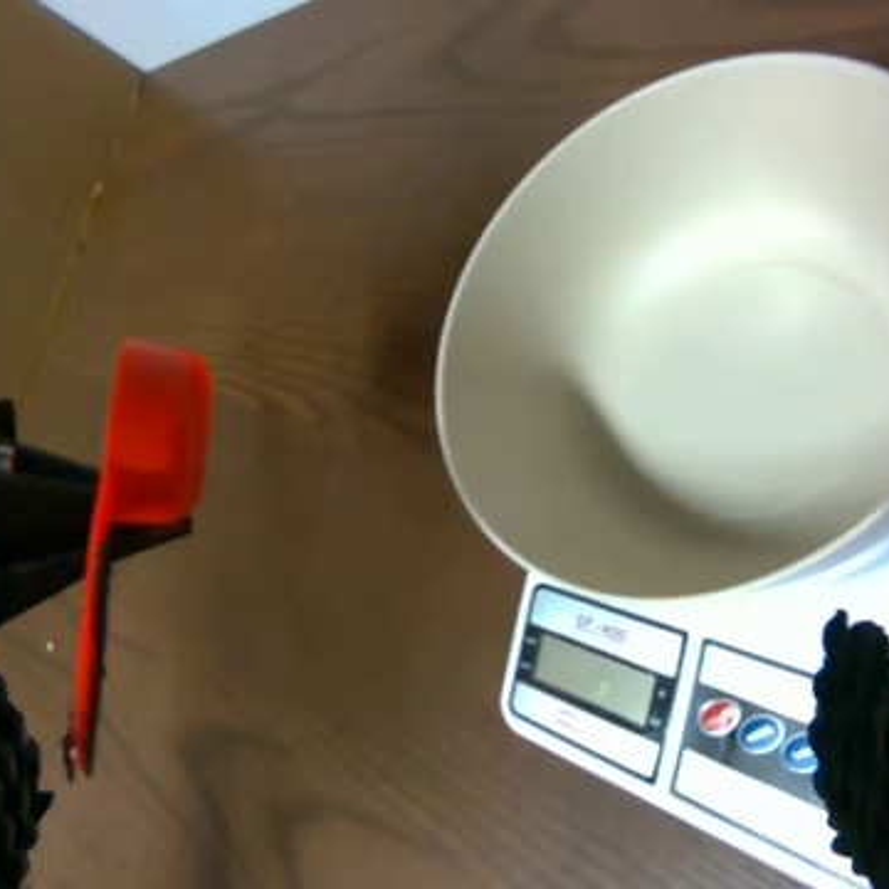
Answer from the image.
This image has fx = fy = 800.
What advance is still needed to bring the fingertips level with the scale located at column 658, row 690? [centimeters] 15.2 cm
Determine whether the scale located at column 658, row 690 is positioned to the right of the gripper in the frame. Yes
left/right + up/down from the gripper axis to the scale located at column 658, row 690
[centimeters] 9.3 cm right, then 12.9 cm down
